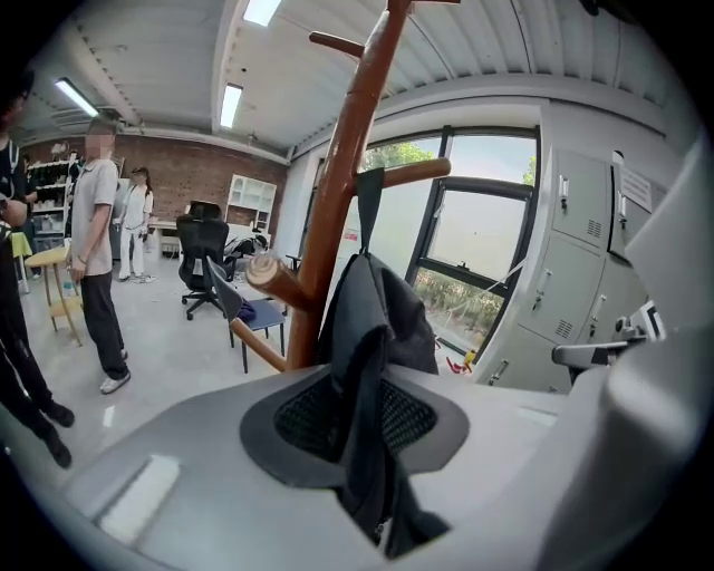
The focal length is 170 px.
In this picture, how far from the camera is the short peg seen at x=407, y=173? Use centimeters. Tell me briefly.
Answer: The distance from the camera to the short peg seen at x=407, y=173 is 12.3 centimetres.
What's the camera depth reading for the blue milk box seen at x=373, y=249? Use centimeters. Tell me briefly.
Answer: I don't see the blue milk box anywhere in the frame.
